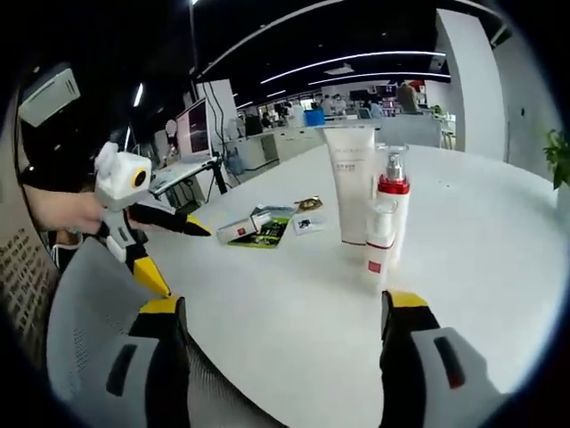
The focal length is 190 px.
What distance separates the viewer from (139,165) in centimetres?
17.6

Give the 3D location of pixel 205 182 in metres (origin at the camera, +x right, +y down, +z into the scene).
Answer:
(-0.901, -0.354, 2.002)

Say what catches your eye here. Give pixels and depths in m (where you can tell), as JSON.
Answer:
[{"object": "red-collared pump bottle", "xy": [394, 205], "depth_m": 0.155}, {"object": "tall white tube", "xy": [351, 184], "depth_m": 0.211}, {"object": "small box", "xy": [239, 230], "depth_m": 0.372}, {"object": "small white bottle", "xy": [378, 239], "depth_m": 0.165}, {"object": "grey mesh chair", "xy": [98, 312]}]

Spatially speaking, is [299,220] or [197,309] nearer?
[197,309]

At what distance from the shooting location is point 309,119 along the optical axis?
2.632 metres

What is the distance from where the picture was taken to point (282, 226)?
38.6 cm

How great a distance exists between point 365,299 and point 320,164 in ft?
2.028

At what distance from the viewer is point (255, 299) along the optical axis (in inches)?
9.43

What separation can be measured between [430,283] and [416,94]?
4127 mm

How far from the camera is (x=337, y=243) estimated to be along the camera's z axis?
1.002 ft

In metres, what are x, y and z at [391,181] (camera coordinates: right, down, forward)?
(0.117, -0.034, 0.177)

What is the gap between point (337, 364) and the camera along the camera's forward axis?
0.138 metres

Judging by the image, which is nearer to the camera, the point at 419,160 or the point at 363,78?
the point at 419,160

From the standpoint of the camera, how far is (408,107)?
2685mm

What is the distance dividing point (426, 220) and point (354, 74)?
5.277 metres

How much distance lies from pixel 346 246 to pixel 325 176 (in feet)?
1.253

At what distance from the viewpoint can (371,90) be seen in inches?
141.60

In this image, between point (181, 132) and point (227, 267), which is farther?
point (181, 132)
